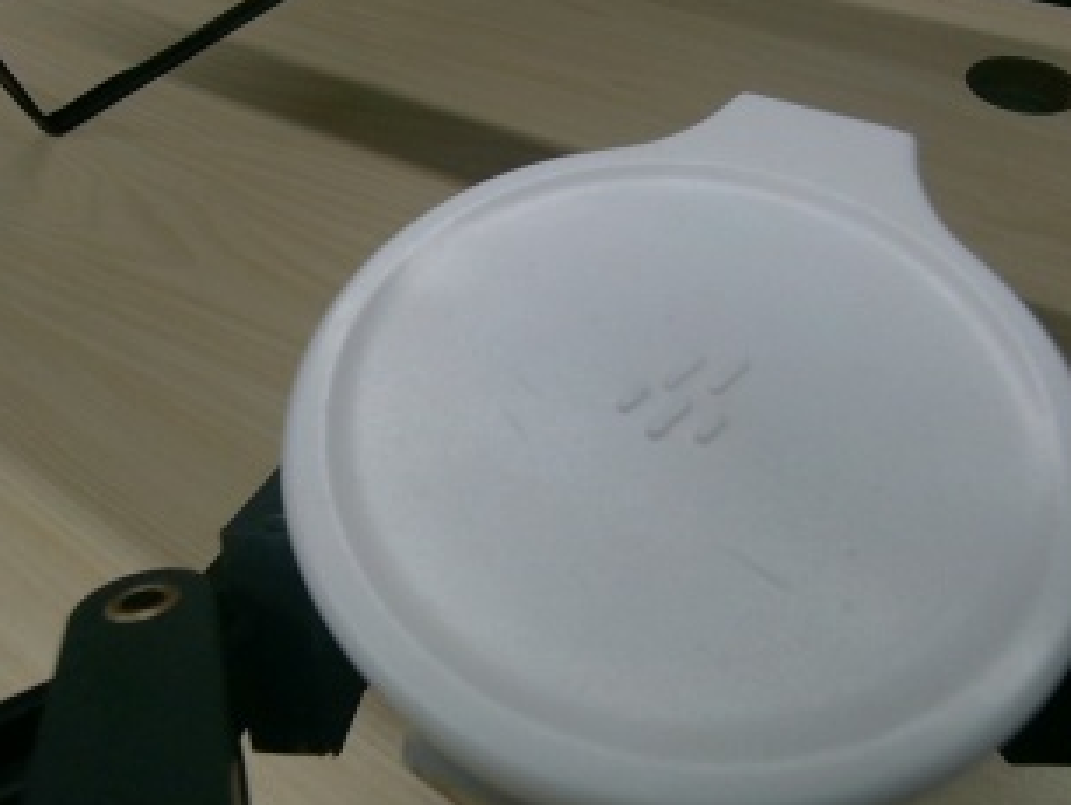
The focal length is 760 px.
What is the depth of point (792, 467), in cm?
7.3
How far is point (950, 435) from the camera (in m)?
0.074
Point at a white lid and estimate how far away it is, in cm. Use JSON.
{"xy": [691, 467], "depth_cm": 7.3}
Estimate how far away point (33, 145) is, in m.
0.344
